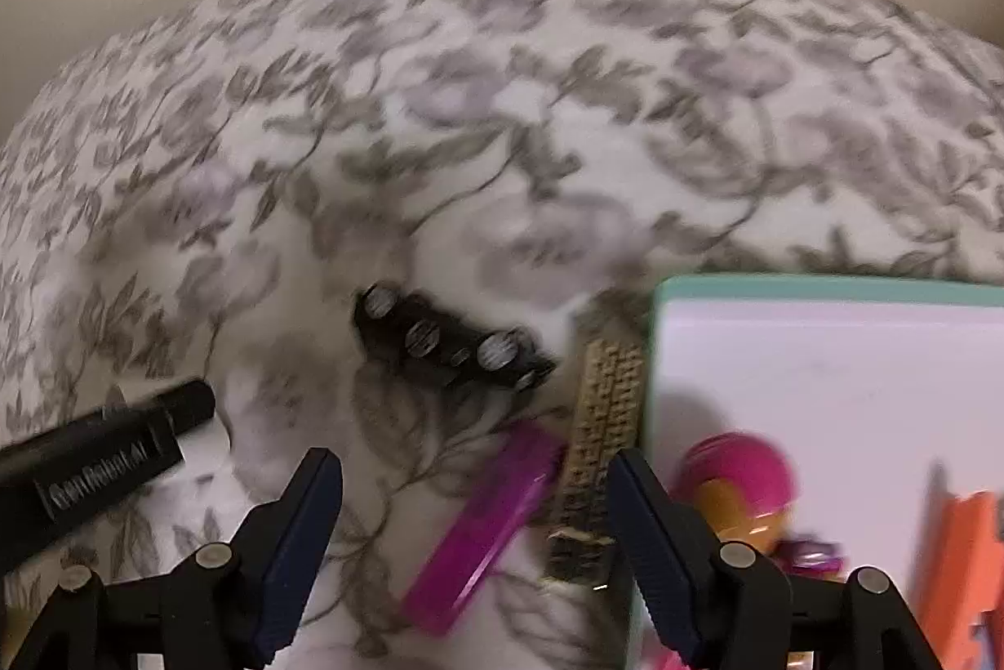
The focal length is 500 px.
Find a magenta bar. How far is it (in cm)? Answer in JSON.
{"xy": [482, 538], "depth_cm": 15.3}
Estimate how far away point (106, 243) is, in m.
0.26
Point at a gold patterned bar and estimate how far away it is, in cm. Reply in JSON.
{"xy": [595, 462], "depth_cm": 15.0}
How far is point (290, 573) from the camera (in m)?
0.08
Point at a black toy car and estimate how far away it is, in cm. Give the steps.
Pixel: (446, 341)
Edge pixels: (352, 316), (543, 382)
Span in pixels = sqrt((543 - 352)^2 + (382 - 316)^2) = 202 px
True span: about 6.9 cm
Distance = focal length * true span / span in pixels = 500 * 6.9 / 202 = 17.1 cm
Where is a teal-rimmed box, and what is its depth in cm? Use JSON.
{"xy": [879, 291], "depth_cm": 13.7}
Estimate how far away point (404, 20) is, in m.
0.28
